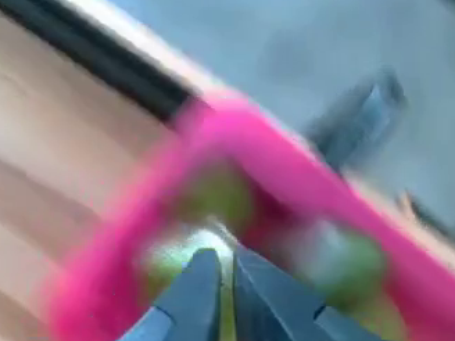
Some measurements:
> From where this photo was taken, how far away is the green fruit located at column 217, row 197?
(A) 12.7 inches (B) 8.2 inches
(B)
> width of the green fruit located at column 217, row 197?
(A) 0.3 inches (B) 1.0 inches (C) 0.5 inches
(B)
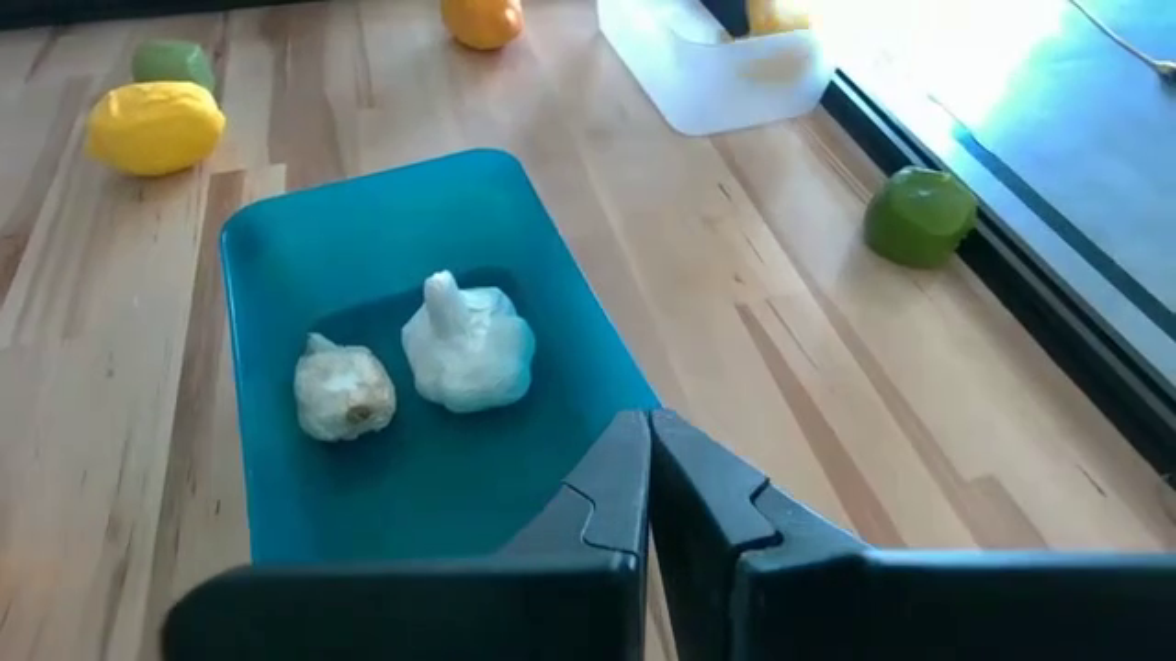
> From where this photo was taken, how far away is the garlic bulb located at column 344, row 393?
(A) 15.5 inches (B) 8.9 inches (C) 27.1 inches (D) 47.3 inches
(B)
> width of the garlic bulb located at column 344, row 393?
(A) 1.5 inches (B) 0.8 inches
(A)
